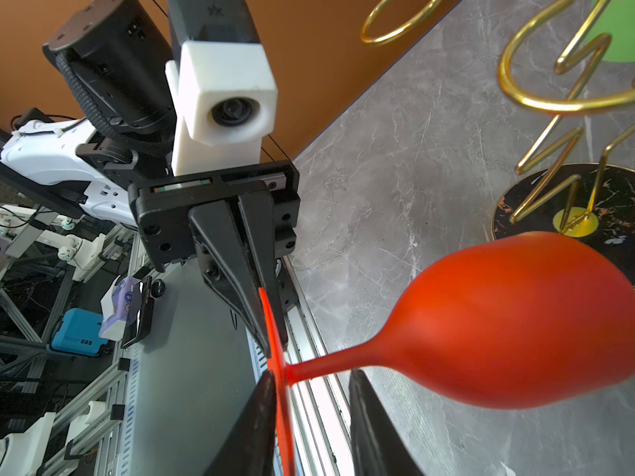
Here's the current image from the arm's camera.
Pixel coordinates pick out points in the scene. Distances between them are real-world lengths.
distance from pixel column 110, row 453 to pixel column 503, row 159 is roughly 90.9cm
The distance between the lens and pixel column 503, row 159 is 39.4cm.
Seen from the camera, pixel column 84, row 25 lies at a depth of 14.7cm.
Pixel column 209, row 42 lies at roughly 9.0cm from the camera.
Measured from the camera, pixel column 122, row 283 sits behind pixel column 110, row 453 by 18.7cm.
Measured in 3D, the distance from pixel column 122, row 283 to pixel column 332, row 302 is 66.3cm.
